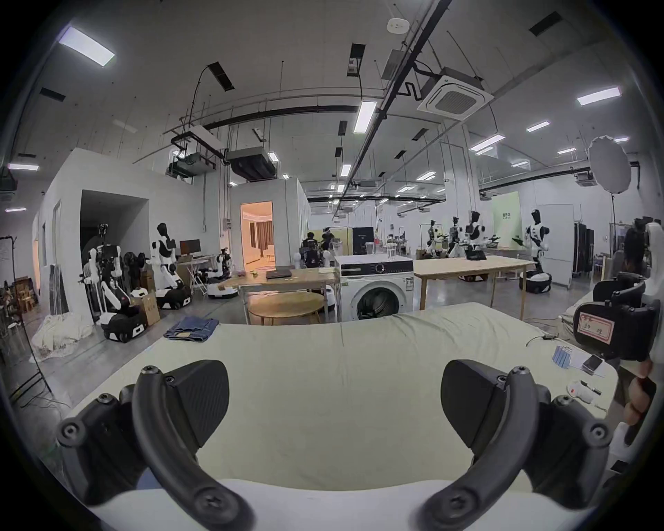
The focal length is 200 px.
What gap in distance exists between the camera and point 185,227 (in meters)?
4.48

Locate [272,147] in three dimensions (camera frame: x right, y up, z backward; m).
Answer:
(-2.490, 4.950, -7.000)

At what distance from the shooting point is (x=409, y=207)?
7.66 meters

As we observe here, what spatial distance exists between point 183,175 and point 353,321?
651.5 centimetres

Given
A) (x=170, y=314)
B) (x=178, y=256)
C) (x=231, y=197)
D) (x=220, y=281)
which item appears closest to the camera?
(x=170, y=314)

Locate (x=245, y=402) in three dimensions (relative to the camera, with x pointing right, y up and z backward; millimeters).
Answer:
(-259, -408, -459)

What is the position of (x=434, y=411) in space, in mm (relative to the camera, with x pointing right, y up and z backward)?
(275, -394, -390)

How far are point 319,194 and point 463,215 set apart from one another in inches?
226.40

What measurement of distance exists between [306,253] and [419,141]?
779.4 centimetres

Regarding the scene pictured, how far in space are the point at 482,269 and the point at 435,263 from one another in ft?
1.66

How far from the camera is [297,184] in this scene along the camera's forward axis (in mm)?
6038

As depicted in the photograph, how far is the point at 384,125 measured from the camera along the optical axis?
592.2 cm

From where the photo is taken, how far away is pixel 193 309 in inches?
110.33

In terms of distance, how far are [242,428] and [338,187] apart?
28.463 ft

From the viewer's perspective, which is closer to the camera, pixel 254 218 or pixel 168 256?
pixel 168 256

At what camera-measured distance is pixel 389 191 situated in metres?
8.17

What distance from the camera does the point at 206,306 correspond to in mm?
2976

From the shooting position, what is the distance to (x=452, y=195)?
18.583 ft

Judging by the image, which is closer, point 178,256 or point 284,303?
point 284,303

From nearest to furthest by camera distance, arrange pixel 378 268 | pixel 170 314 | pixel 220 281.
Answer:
pixel 378 268
pixel 170 314
pixel 220 281

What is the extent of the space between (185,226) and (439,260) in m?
5.96

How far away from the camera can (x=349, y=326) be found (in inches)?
39.84

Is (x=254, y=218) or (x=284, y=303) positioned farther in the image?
(x=254, y=218)
